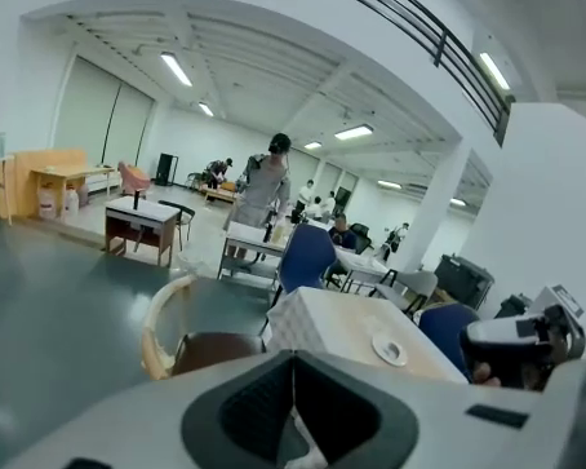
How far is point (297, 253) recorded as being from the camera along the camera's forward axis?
132.7 centimetres

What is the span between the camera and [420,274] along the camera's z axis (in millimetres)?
1772

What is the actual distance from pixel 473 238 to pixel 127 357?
3.68 metres

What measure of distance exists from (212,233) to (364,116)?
3330 millimetres

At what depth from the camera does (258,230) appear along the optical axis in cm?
197.3

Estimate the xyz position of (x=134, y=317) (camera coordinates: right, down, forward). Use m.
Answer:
(-1.023, 0.509, 0.976)

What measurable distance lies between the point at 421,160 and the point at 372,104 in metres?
1.98

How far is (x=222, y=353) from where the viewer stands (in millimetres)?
624

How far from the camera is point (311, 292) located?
32.19 inches

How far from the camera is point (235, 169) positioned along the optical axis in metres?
5.44

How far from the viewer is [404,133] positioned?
2.92 metres

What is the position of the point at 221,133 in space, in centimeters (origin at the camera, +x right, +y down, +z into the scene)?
(-197.2, -284.0, 501.2)

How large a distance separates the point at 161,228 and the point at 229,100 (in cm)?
416.2

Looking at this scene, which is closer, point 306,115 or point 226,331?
point 226,331

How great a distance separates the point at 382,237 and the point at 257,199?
5.34 meters

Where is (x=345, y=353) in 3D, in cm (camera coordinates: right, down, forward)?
(16.3, 36.4, 52.2)

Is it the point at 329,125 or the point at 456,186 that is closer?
the point at 456,186

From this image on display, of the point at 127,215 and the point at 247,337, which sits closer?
the point at 247,337

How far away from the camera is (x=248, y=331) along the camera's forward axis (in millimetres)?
1267

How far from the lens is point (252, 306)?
1.54 meters

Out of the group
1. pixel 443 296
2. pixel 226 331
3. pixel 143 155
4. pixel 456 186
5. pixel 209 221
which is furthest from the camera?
pixel 143 155

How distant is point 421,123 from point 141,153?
6.67 meters

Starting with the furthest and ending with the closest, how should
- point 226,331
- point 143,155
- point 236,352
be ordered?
point 143,155, point 226,331, point 236,352
